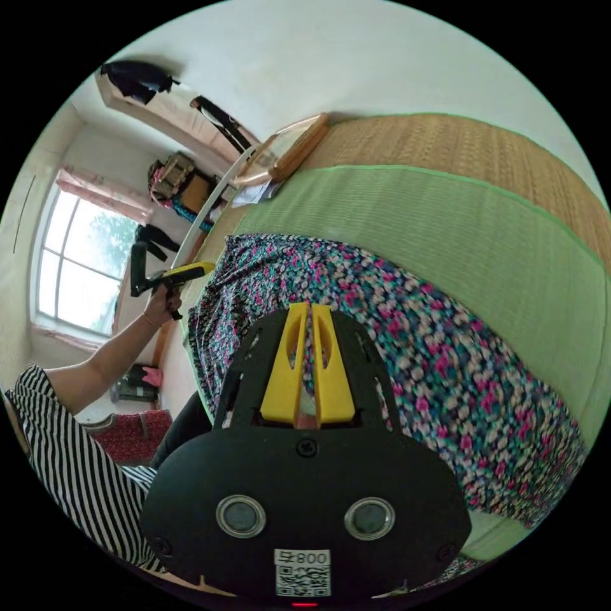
camera distance the surface at (257,226) minus the surface at (417,314) = 207 millimeters
real distance the surface at (257,226) to the surface at (253,394) = 369 millimeters
Euclidean distance the surface at (249,212) to the surface at (301,219) = 213 millimeters
distance from camera to the surface at (256,372) = 72 millimeters
line length the surface at (417,314) to the surface at (268,181) = 408 millimeters
the surface at (301,219) camera range = 271 millimeters
the surface at (249,212) camera depth = 398 millimeters
